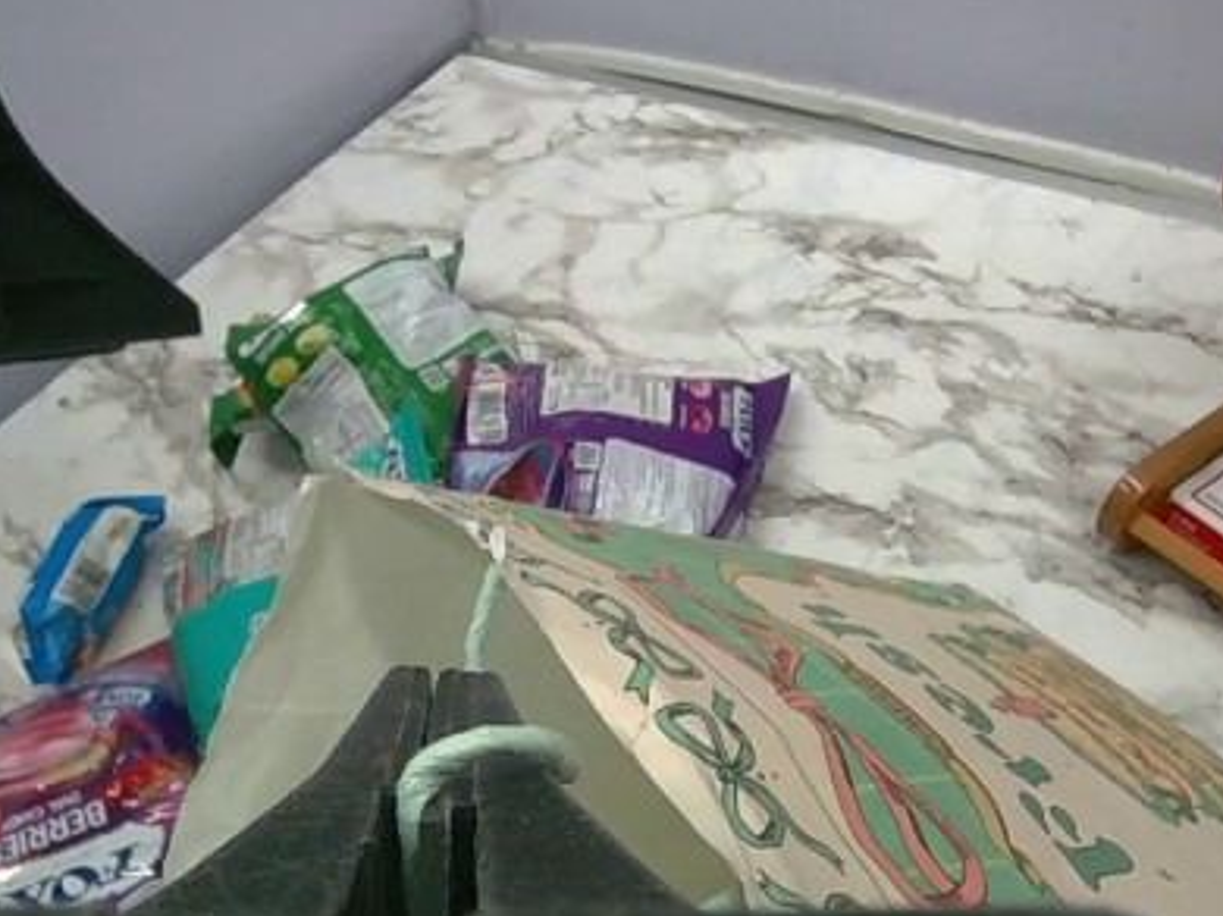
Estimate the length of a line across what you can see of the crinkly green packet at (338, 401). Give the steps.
Physical span ≈ 15.8 cm
Opposite edges: (218, 455), (490, 333)
Span in pixels = √((490 − 218)² + (455 − 333)²) = 298 px
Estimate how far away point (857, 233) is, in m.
0.661
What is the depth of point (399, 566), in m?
0.223
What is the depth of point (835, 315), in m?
0.626
